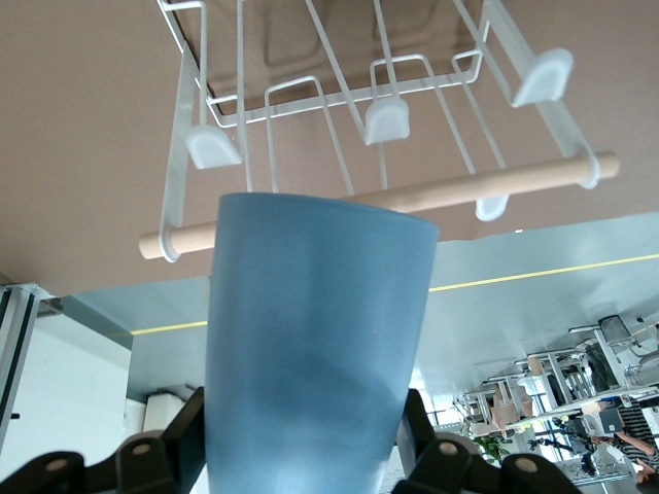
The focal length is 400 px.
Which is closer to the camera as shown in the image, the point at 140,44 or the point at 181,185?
the point at 181,185

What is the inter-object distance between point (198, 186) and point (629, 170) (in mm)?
542

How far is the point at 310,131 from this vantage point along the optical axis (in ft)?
1.267

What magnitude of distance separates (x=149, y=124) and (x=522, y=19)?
1.061 feet

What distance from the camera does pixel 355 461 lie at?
0.112 metres

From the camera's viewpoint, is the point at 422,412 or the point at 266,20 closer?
the point at 422,412

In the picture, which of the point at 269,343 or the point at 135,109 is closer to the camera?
the point at 269,343

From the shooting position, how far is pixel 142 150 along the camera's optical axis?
37.8cm

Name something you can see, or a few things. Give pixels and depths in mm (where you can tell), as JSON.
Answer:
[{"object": "small light-blue tapered plastic cup", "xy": [314, 349], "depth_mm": 105}, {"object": "white wire dish rack", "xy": [387, 120]}]

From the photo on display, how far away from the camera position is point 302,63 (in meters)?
0.320

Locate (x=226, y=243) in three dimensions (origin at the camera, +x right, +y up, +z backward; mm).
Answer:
(-30, 2, -113)

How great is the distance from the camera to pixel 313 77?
32.9cm

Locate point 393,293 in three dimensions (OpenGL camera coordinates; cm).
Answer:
(1.7, -1.2, -11.0)

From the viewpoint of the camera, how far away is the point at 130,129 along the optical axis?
354 millimetres

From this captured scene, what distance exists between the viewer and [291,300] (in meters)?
0.104

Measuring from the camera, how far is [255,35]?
0.296 metres

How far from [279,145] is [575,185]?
40.1 cm

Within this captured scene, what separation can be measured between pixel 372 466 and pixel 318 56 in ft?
0.974
